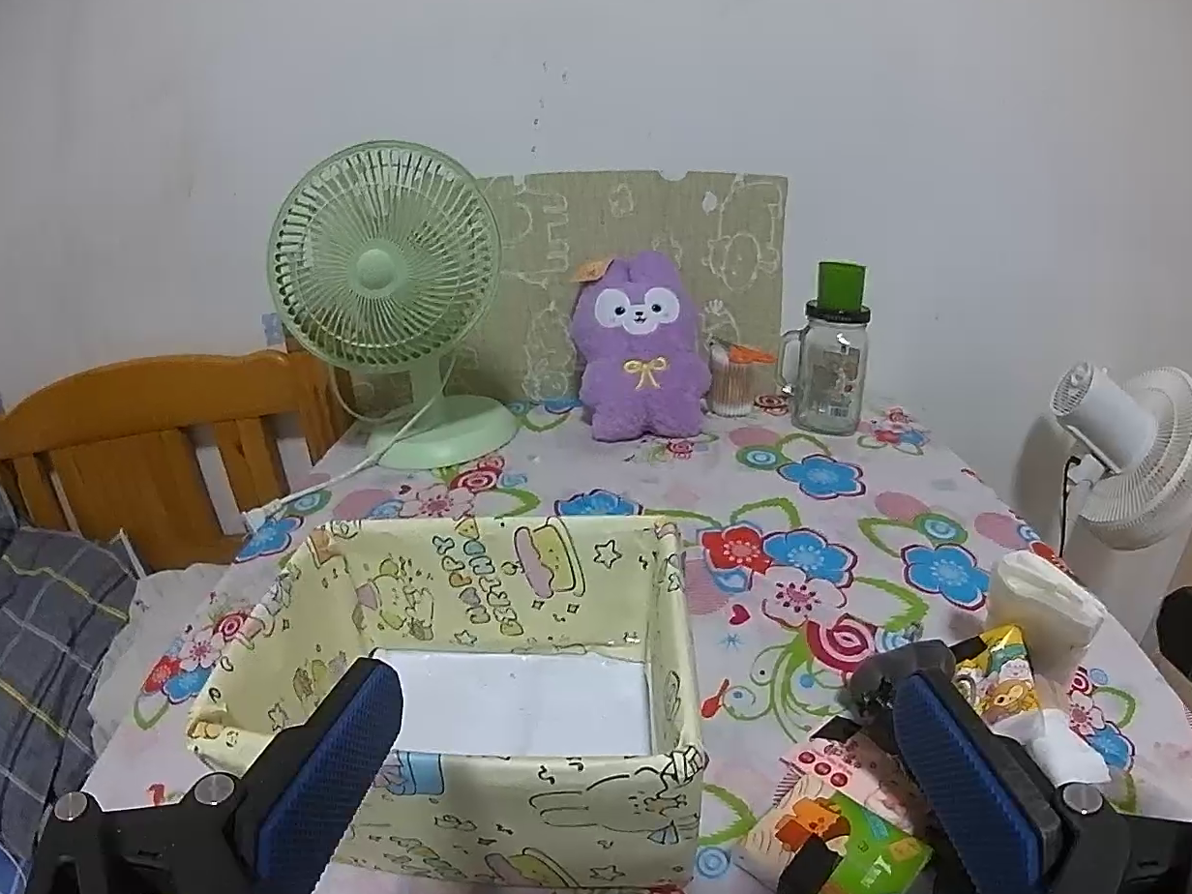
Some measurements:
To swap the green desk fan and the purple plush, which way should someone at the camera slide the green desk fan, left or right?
right
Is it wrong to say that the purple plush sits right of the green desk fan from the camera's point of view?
no
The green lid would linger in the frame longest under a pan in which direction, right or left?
right
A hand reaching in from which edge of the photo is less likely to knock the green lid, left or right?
left
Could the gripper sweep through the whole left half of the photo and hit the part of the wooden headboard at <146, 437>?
yes
